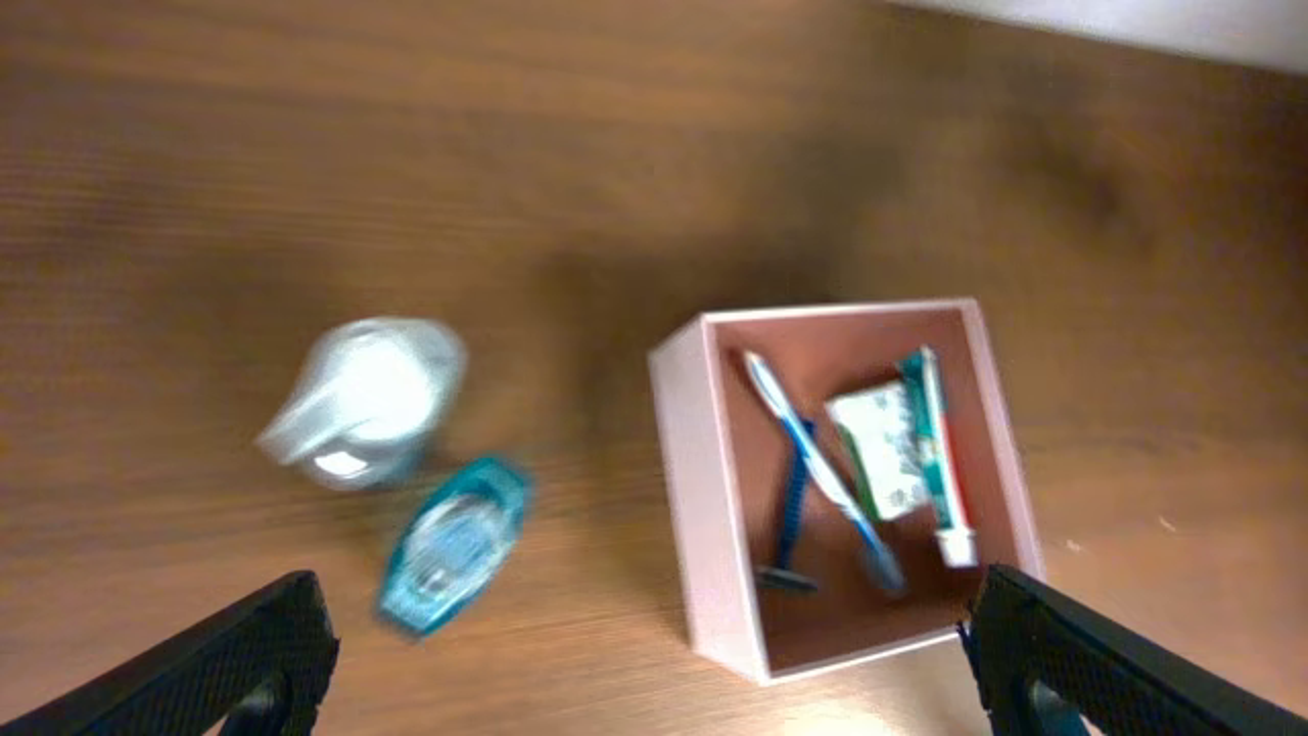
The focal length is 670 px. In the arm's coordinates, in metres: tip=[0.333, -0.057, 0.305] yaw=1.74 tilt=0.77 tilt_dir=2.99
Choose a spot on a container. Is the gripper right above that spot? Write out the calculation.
Container: pixel (695, 536)
Spot straight below the gripper: (495, 562)
Gap right in the image: about 0.112 m
Gap up in the image: about 0.015 m
Image right, in the arm's axes = (cos(yaw), sin(yaw)) = (cos(1.74), sin(1.74)) = (-0.168, 0.986)
Image up, in the arm's axes = (-sin(yaw), cos(yaw)) = (-0.986, -0.168)
Move = gap right * image right + gap up * image up = 0.112 * (-0.168, 0.986) + 0.015 * (-0.986, -0.168) = (-0.034, 0.108) m
Target = tip + move = (0.333, -0.057) + (-0.034, 0.108) = (0.299, 0.051) m
Distance to move = sqrt((-0.034)^2 + 0.108^2) = 0.113 m
Lined up (within 0.02 m)? 0.113 >= 0.02, so no
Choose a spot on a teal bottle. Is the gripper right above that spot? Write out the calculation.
Teal bottle: pixel (452, 540)
Spot straight below the gripper: (495, 562)
Gap right in the image: about -0.027 m
Gap up in the image: about 0.010 m
Image right, in the arm's axes = (cos(yaw), sin(yaw)) = (cos(1.74), sin(1.74)) = (-0.168, 0.986)
Image up, in the arm's axes = (-sin(yaw), cos(yaw)) = (-0.986, -0.168)
Move = gap right * image right + gap up * image up = -0.027 * (-0.168, 0.986) + 0.010 * (-0.986, -0.168) = (-0.005, -0.028) m
Target = tip + move = (0.333, -0.057) + (-0.005, -0.028) = (0.328, -0.085) m
Distance to move = sqrt((-0.005)^2 + (-0.028)^2) = 0.028 m
Lined up (within 0.02 m)? 0.028 >= 0.02, so no
